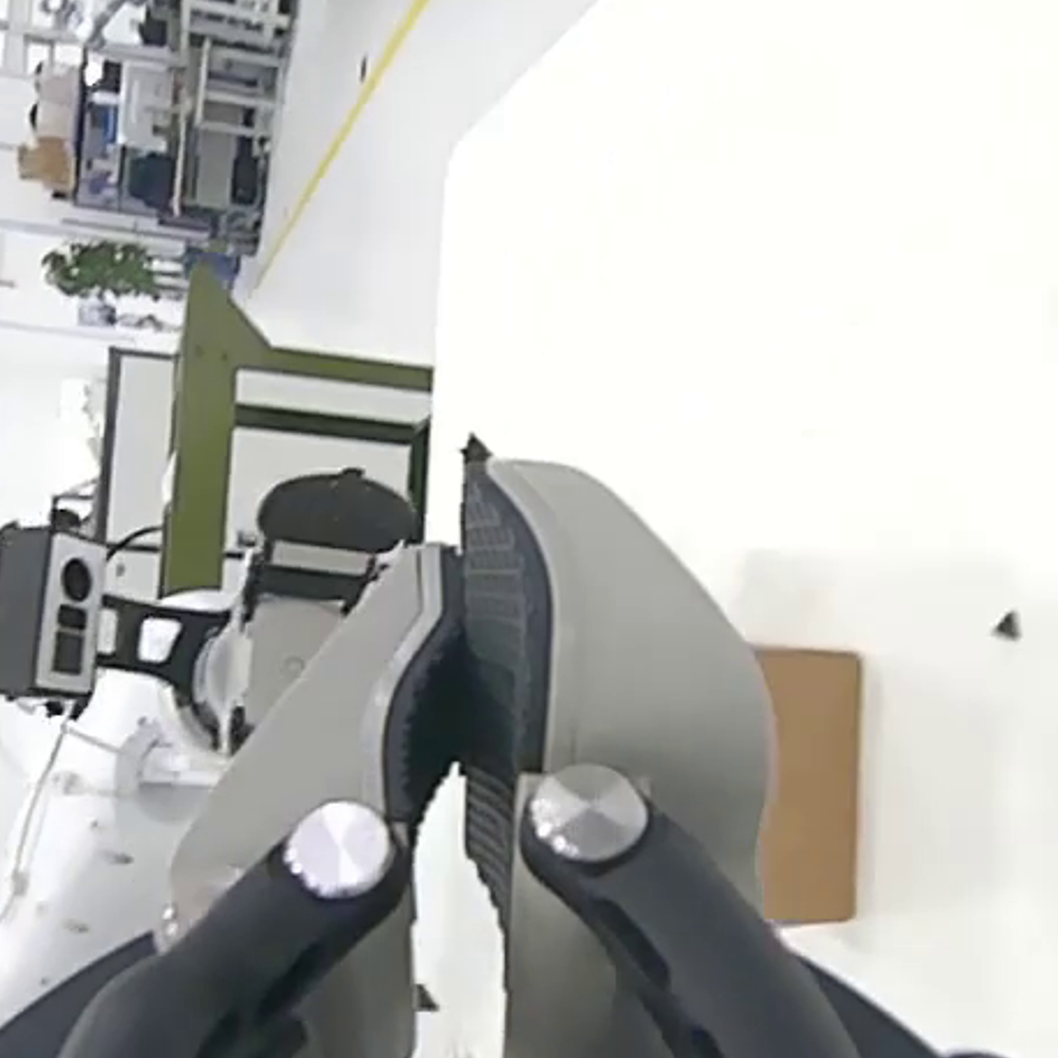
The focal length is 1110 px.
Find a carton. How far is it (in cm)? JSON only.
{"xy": [813, 783], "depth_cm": 33.1}
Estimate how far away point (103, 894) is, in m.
0.560
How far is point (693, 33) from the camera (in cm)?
45.6
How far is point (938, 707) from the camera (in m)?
0.303
